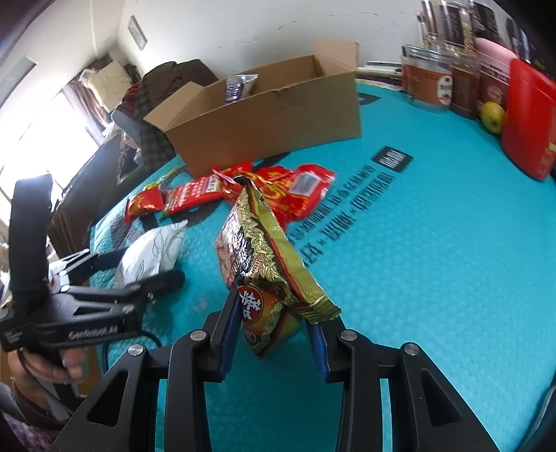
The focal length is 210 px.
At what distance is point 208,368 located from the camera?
6.3 cm

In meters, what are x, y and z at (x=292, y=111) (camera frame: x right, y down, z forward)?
(0.019, -0.136, 0.201)

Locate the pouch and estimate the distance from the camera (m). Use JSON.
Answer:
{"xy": [240, 87], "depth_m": 0.323}

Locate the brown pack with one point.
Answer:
(257, 243)

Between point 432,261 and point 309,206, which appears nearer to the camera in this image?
point 432,261

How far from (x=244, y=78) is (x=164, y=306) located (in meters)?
0.404

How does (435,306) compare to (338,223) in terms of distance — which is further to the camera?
(338,223)

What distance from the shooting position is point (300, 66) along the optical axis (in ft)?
1.063

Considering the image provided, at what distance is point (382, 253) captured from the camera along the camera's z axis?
0.469 ft

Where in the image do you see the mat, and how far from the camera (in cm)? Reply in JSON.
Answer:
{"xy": [417, 278], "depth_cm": 12.3}

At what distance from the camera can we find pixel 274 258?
9.4 cm

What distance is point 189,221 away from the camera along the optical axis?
0.233 m

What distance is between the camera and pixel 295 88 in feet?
0.584

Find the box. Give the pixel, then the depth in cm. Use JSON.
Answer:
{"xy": [264, 118], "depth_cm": 20.8}

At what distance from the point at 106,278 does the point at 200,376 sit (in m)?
0.255

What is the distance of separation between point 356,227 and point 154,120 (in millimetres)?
265

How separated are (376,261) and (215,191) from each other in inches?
7.17

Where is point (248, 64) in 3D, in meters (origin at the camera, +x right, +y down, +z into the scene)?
(-0.112, -0.748, 0.699)

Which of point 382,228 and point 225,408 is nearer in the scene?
point 225,408

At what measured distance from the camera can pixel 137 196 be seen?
26.2 cm

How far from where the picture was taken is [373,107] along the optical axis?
273 mm
